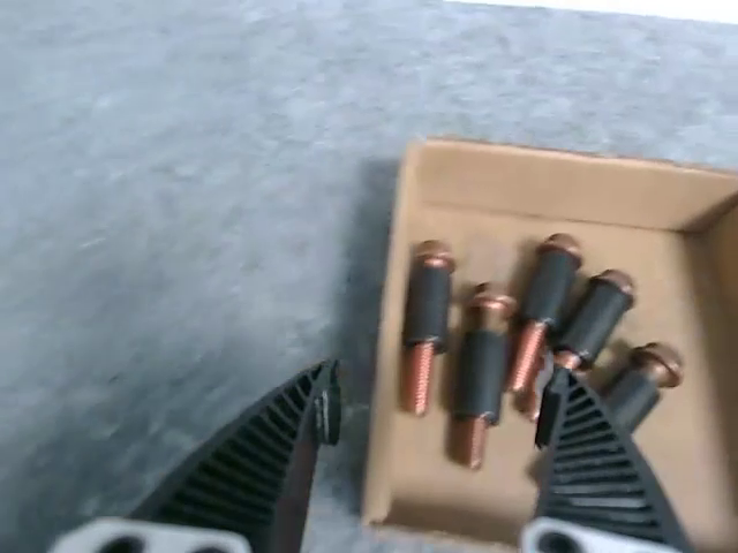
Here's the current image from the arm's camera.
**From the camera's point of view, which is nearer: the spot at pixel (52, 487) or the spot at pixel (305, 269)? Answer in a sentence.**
Comparing the spot at pixel (52, 487) and the spot at pixel (305, 269), the smaller distance from the camera belongs to the spot at pixel (52, 487).

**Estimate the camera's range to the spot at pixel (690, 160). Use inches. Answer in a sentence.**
The estimated depth of the spot at pixel (690, 160) from the camera is 10.8 inches.

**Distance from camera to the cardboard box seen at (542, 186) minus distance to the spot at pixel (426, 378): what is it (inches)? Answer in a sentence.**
Relative to the camera, the cardboard box seen at (542, 186) is deeper than the spot at pixel (426, 378) by 1.3 inches.

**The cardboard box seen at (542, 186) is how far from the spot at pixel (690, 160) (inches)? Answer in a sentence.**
The direct distance between the spot at pixel (690, 160) and the cardboard box seen at (542, 186) works out to 4.0 inches.

